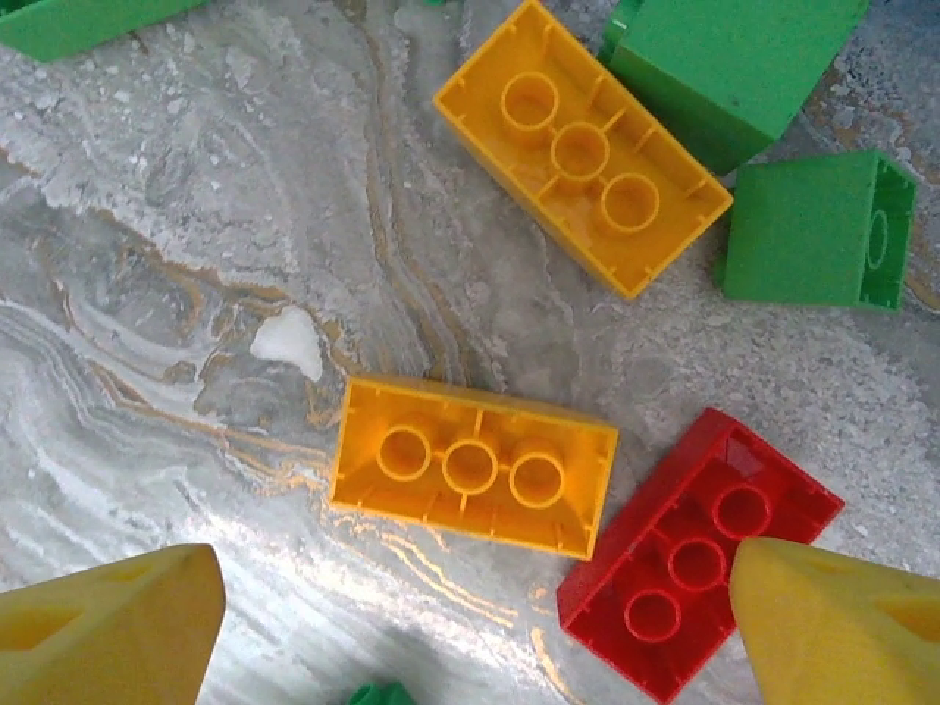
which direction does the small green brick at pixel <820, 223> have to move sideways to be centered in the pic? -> left
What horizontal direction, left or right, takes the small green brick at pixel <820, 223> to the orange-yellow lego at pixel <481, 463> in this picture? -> left
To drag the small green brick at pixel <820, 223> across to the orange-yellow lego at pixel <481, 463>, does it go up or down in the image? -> down
